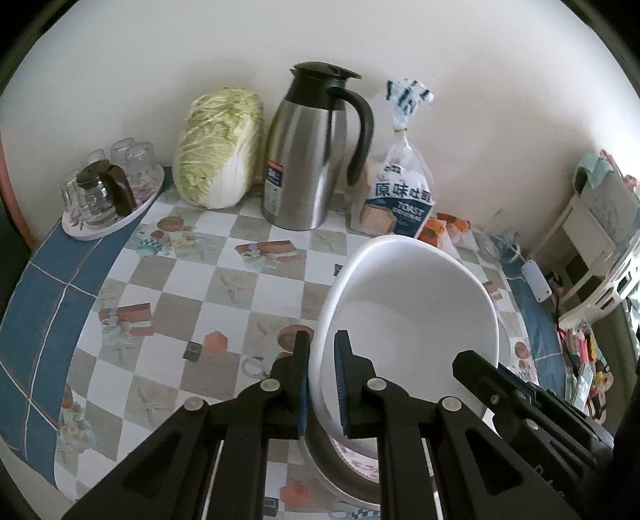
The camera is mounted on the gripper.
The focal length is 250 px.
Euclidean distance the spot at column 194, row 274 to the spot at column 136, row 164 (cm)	30.8
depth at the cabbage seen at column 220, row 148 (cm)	30.0
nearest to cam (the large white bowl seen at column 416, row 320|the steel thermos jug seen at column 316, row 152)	large white bowl
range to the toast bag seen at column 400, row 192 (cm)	36.5
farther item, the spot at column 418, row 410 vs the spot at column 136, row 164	spot at column 136, row 164
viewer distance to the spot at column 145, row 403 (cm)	20.3
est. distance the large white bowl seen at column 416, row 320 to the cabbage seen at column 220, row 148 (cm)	33.1
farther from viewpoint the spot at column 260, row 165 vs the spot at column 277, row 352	spot at column 260, row 165
